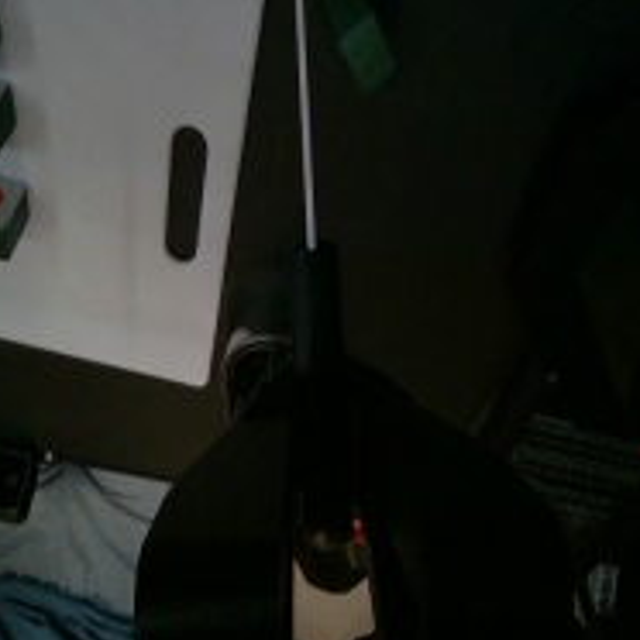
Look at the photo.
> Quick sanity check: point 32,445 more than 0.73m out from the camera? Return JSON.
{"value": false}
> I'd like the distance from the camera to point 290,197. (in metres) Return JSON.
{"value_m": 0.350}
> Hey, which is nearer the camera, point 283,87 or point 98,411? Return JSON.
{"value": "point 283,87"}
